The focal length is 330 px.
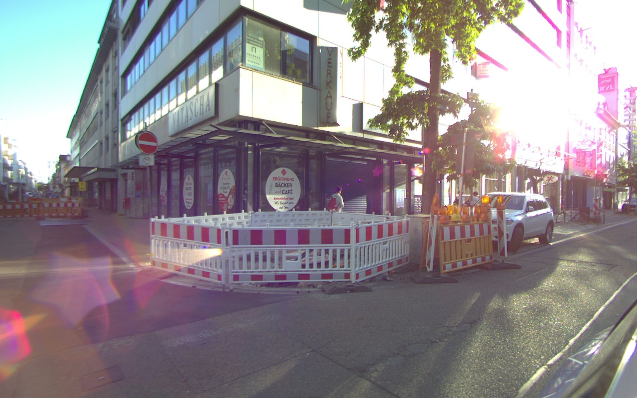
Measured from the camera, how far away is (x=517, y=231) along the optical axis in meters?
9.69

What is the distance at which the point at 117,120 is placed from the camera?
2468 centimetres

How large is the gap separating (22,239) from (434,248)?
536 inches

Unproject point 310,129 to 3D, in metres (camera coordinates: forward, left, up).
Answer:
(11.48, 0.13, 2.20)

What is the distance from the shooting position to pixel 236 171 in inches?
403

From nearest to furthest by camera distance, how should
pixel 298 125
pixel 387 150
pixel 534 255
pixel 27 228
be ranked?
pixel 534 255 < pixel 298 125 < pixel 387 150 < pixel 27 228

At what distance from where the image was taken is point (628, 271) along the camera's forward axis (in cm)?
682

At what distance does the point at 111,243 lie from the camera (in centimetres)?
1085

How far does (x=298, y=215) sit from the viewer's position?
326 inches

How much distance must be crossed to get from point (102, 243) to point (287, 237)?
8.49 m

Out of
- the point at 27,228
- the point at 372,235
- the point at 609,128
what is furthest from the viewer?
the point at 609,128

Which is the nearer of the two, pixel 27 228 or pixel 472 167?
pixel 472 167

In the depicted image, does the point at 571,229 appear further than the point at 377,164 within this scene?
Yes

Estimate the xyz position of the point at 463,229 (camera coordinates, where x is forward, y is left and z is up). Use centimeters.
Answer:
(689, -312, -68)

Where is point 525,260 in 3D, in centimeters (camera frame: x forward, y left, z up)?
(815, -523, -155)

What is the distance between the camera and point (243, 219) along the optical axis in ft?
25.3

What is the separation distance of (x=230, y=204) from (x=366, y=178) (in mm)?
5703

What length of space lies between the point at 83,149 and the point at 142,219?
38.3m

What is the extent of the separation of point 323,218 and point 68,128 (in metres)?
73.7

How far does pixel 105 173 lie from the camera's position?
24379 millimetres

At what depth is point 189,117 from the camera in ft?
39.5

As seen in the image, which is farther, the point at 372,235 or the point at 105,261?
the point at 105,261

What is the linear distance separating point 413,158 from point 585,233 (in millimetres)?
8483
